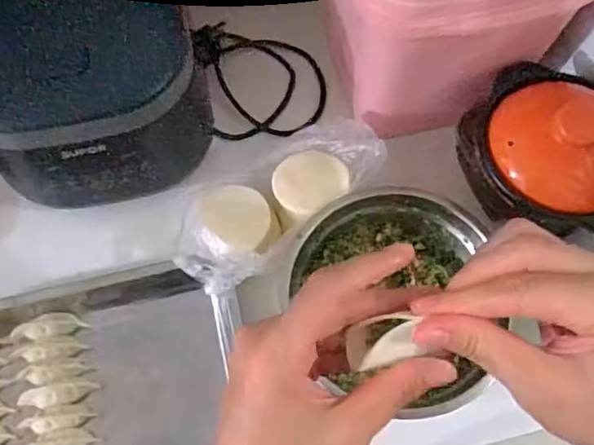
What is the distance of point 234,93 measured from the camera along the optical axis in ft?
2.324

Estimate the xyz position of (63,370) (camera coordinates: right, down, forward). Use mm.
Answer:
(-239, 152, 589)

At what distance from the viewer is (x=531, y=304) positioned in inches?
9.62

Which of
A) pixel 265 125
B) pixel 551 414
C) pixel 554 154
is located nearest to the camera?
pixel 551 414

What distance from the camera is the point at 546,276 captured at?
0.811 ft

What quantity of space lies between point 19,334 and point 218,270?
0.739ft

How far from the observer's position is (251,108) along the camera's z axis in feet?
2.311

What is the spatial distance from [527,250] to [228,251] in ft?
1.206

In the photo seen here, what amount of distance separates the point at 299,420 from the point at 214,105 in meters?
0.499

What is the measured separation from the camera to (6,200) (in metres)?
0.666

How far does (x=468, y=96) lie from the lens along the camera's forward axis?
626mm

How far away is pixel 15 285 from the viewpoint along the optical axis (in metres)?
0.647

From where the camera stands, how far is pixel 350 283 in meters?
0.257

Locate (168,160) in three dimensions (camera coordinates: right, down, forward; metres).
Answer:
(-0.142, -0.068, 0.636)

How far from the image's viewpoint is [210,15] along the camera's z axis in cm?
70.6

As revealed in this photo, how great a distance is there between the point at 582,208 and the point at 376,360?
14.37 inches

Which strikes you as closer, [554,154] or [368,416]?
[368,416]

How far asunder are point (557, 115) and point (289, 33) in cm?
35.9

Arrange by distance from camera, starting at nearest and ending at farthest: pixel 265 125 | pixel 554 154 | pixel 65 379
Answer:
pixel 554 154 < pixel 65 379 < pixel 265 125

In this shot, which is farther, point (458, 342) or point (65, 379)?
point (65, 379)

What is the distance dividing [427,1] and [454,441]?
452 mm

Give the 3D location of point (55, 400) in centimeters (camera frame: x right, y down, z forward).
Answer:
(-24.2, 17.9, 57.7)
